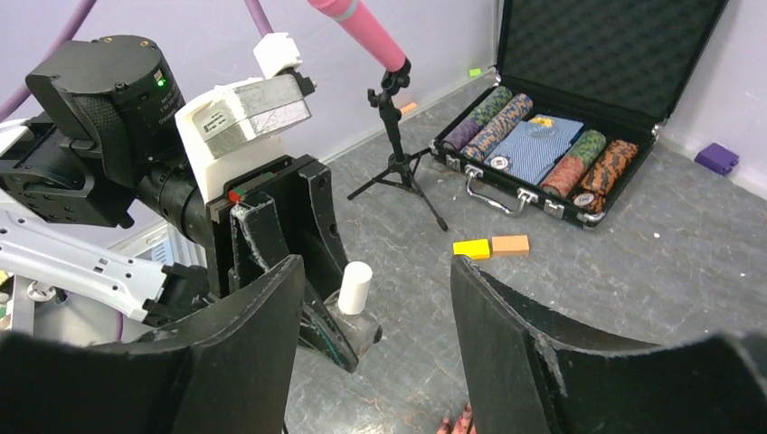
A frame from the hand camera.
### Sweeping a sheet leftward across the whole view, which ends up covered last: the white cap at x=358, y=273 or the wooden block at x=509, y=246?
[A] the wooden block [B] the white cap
[B]

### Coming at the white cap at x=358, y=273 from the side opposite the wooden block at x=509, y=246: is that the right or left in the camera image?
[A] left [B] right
[A]

